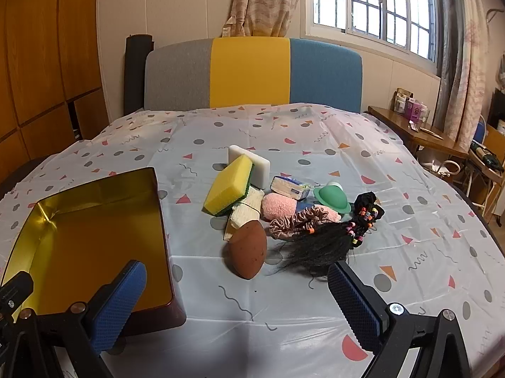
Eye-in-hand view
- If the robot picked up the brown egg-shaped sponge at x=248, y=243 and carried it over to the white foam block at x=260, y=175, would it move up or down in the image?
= up
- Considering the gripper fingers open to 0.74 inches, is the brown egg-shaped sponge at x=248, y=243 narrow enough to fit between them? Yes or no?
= no
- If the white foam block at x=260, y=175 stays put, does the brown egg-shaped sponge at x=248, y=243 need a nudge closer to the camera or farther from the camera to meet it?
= farther
